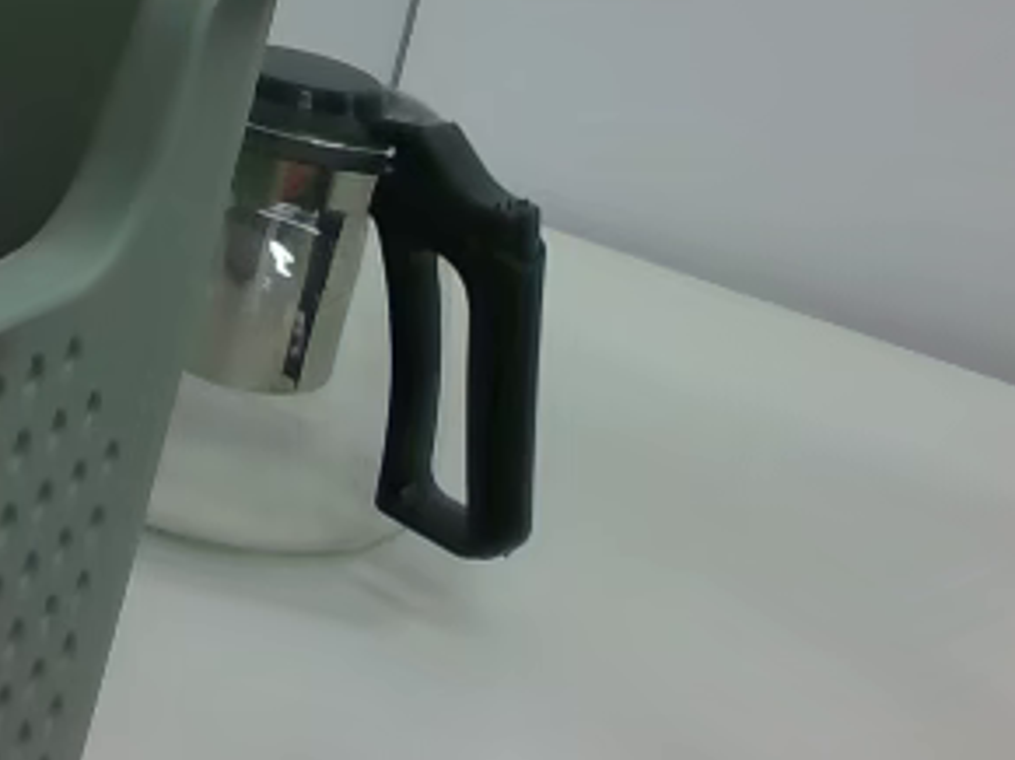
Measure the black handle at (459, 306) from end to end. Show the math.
Actual span ≈ 10.9 cm
Endpoints: (455, 126), (466, 553)
Span in the image = sqrt((466 - 455)^2 + (553 - 126)^2) = 427 px
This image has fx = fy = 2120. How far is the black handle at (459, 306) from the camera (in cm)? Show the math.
Depth = focal length * actual span / span in the image = 2120 * 10.9 / 427 = 54.1 cm
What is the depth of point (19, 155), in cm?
35.5
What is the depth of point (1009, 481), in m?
0.76
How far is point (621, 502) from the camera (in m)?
0.66
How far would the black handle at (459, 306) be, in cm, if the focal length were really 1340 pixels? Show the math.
Depth = focal length * actual span / span in the image = 1340 * 10.9 / 427 = 34.2 cm
